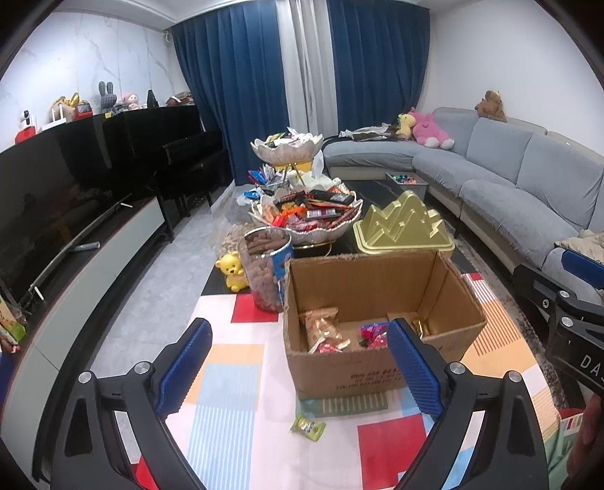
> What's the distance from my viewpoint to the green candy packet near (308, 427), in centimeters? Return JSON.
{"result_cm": 24.6}
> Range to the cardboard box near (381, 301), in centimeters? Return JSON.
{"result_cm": 36.8}
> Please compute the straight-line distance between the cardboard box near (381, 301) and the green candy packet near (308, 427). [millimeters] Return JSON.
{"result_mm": 231}
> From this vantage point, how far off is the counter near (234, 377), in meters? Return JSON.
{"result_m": 0.332}
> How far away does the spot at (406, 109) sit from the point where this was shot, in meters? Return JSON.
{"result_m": 2.089}
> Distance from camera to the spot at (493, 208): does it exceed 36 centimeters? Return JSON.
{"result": true}
